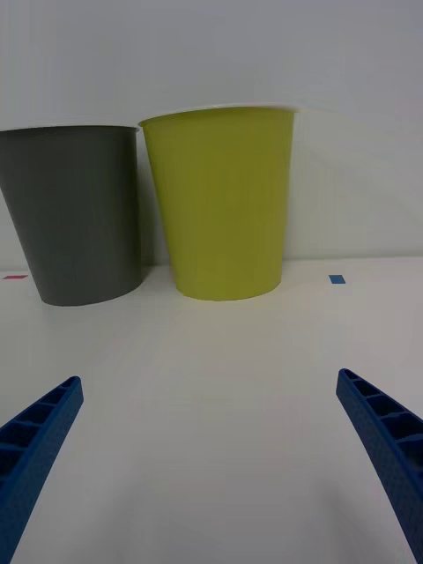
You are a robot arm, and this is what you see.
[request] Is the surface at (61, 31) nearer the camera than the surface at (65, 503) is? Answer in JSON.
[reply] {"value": false}
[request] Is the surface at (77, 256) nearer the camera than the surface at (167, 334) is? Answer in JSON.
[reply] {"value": false}
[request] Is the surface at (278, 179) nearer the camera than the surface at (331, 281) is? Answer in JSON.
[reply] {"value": true}
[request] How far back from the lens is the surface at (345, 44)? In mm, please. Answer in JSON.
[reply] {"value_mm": 478}
